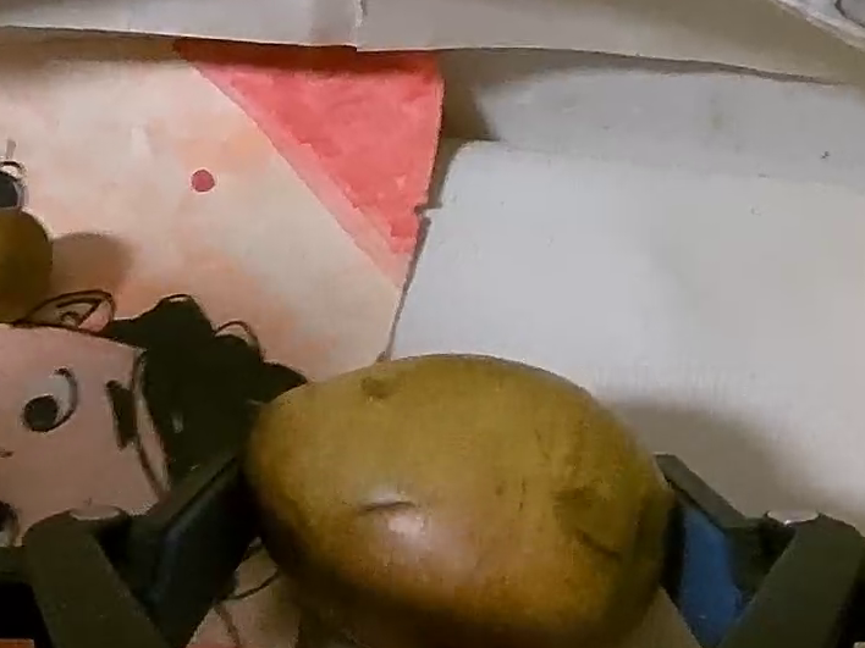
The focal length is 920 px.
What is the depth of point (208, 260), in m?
0.219
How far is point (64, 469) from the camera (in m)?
0.179
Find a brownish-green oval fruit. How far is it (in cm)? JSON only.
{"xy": [455, 513], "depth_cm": 10.7}
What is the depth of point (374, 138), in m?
0.233
